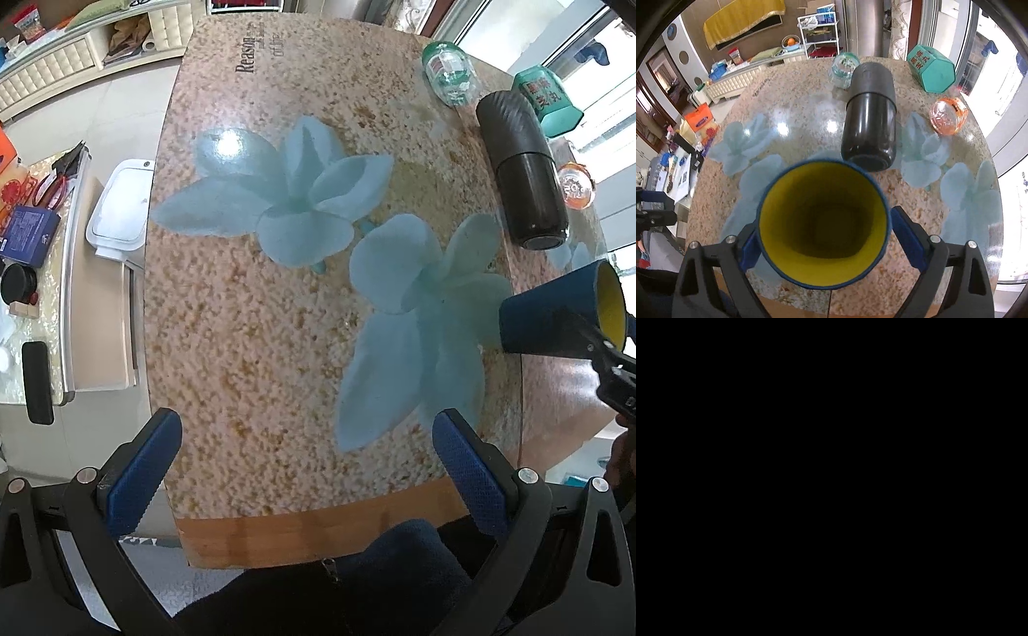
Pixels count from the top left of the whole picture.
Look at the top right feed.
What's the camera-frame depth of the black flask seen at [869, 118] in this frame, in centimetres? 16.4
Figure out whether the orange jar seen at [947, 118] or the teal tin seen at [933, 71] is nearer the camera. orange jar
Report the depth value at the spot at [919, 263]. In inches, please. 2.4
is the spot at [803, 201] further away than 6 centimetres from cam Yes
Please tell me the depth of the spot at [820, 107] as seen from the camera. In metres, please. 0.272
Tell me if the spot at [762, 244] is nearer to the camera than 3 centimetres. No
